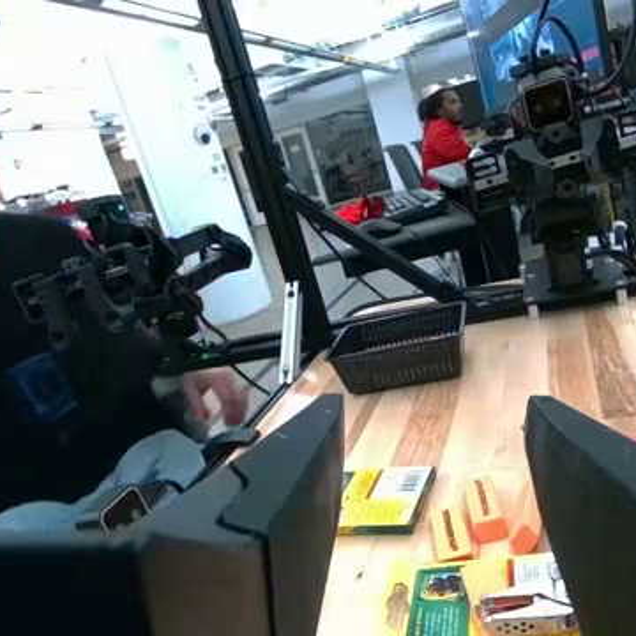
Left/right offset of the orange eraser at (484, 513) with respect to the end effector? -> Right: 5.8 cm
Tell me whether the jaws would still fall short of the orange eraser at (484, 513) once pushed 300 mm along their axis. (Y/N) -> N
